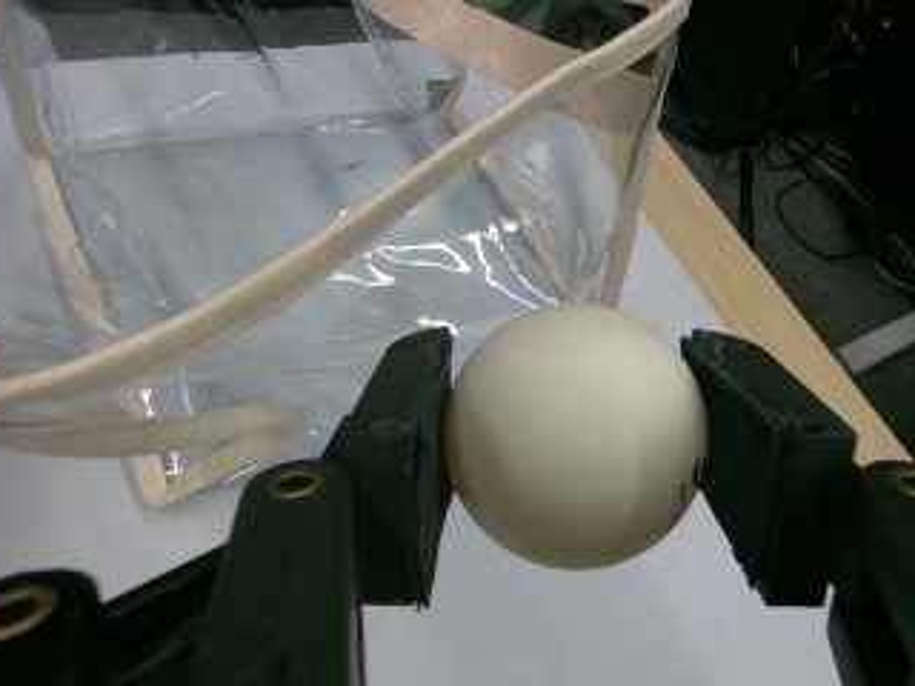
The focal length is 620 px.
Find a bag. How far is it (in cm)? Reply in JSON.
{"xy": [264, 187], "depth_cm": 35.6}
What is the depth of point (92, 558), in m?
0.243
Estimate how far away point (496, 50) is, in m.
0.268
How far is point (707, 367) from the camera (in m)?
0.090
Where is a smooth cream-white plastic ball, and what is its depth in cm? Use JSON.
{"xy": [576, 410], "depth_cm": 8.2}
